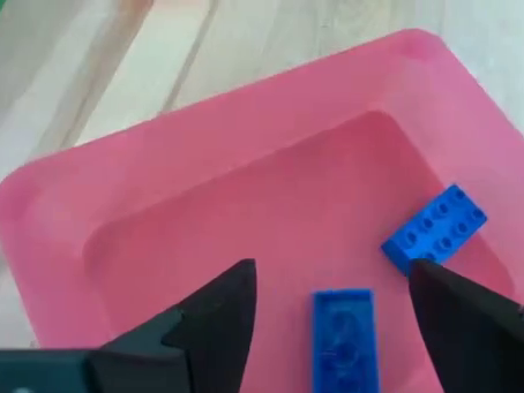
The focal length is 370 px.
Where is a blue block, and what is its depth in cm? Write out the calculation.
Location: (345, 349)
Edge pixels: (314, 352), (375, 352)
Size in the image = 375 - 314 = 61 px
True size ≈ 3.2 cm
Distance = focal length · true size / size in the image = 370 · 3.2 / 61 = 19.4 cm
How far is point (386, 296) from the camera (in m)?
0.230
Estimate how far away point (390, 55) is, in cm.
23.4
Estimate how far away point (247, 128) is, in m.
0.216
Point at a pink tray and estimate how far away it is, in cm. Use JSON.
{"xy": [281, 173], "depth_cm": 25.0}
